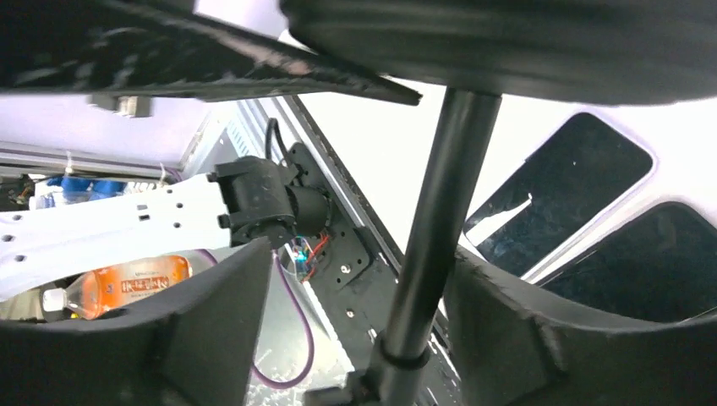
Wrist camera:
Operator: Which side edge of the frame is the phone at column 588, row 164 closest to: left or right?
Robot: right
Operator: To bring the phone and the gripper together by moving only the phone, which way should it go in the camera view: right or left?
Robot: left
